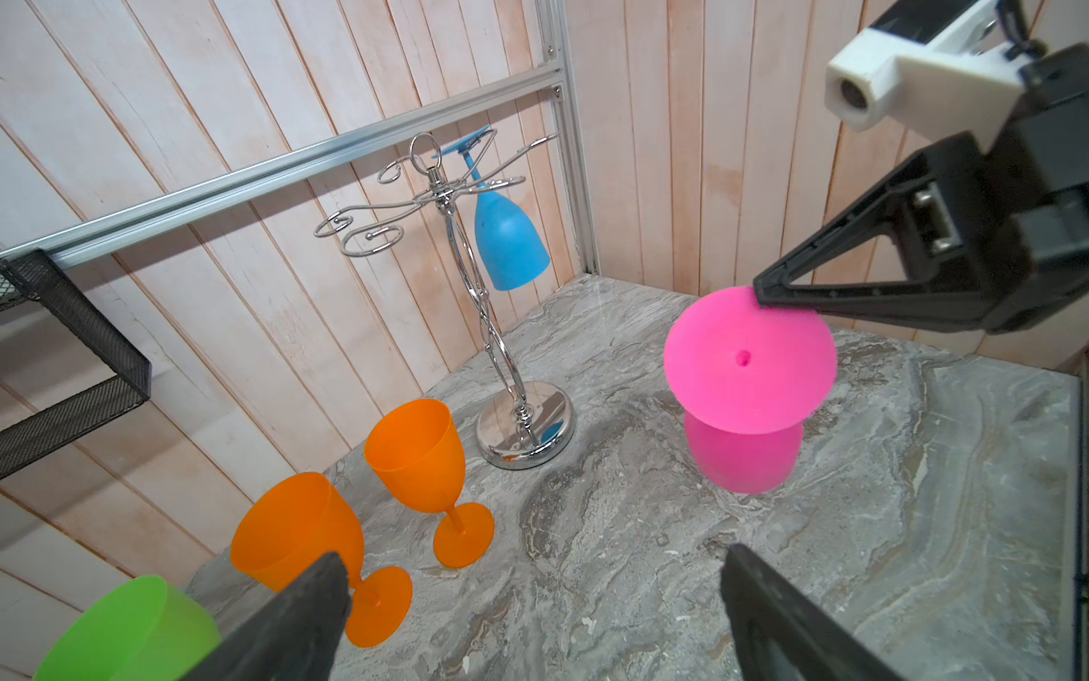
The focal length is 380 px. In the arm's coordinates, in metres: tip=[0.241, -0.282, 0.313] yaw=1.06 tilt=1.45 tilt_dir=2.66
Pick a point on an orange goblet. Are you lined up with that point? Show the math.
Orange goblet: at (406, 436)
Going straight down, the gripper lands: below the image
Offset right in the image ≈ -0.171 m
Offset up in the image ≈ 0.234 m
Image right, in the arm's axes = (cos(yaw), sin(yaw)) = (cos(1.06), sin(1.06)) = (0.489, 0.872)
Image up, in the arm's axes = (-sin(yaw), cos(yaw)) = (-0.872, 0.489)
Move = offset right · image right + offset up · image up = -0.171 · (0.489, 0.872) + 0.234 · (-0.872, 0.489) = (-0.288, -0.035) m
New position = tip + move = (0.241, -0.282) + (-0.288, -0.035) = (-0.047, -0.317) m
Length of the move = √((-0.288)² + (-0.035)²) = 0.290 m
Lined up (within 0.02 m)? 0.290 ≥ 0.02, so no
